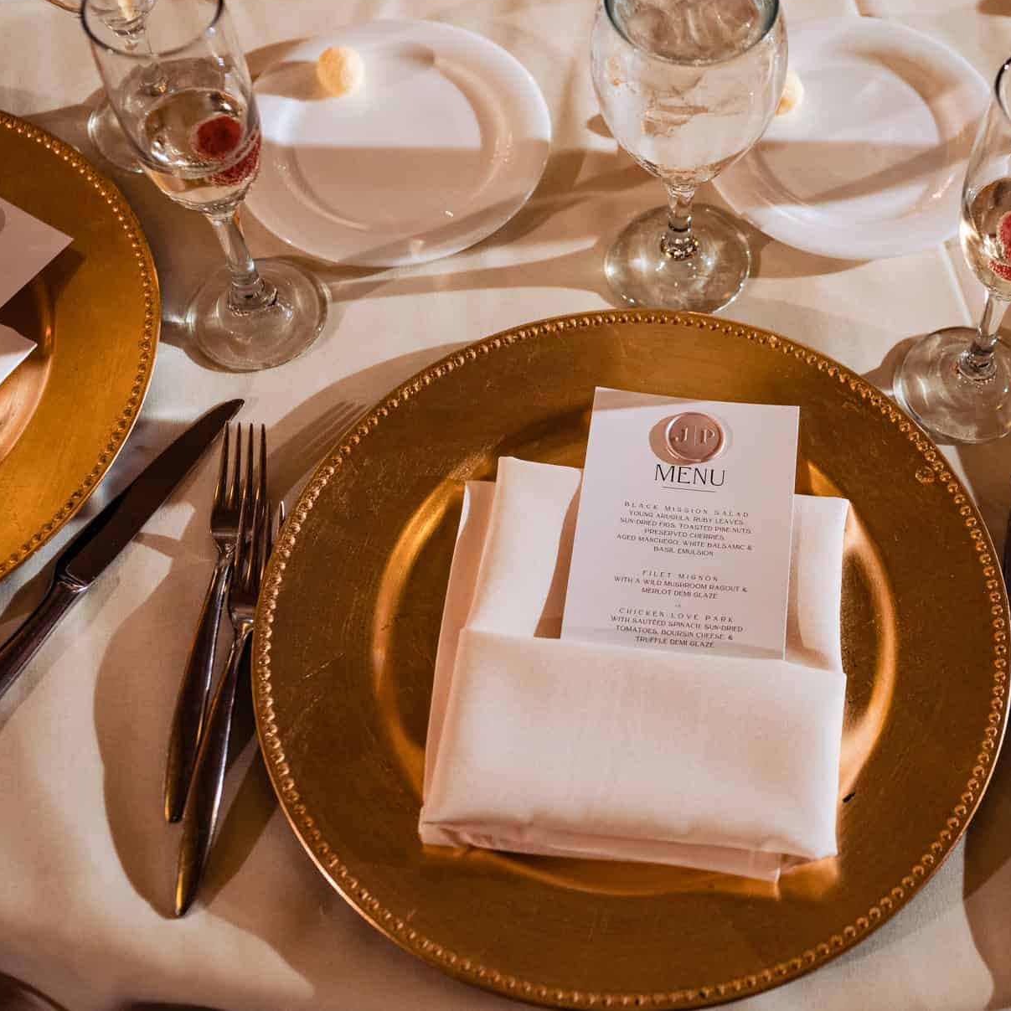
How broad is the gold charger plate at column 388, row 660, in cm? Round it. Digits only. 32
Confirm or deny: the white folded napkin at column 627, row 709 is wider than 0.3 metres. no
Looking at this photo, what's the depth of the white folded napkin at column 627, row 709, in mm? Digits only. 651
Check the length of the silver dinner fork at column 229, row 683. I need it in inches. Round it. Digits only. 8
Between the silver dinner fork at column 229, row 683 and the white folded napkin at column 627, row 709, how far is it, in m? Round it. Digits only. 0.17
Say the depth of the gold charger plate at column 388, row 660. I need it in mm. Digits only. 675
